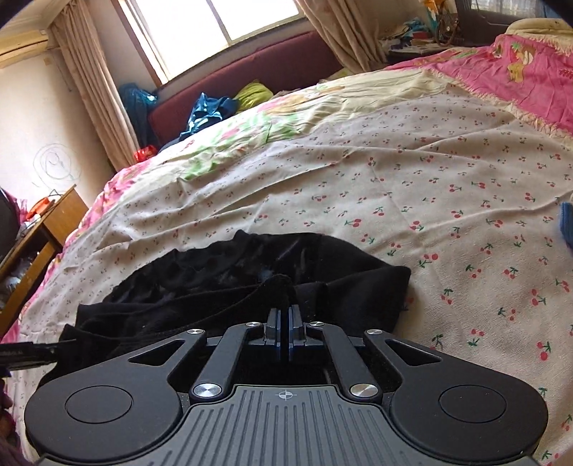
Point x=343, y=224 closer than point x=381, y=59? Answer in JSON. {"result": true}
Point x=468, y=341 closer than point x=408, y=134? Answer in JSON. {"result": true}
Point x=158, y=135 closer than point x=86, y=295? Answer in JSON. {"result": false}
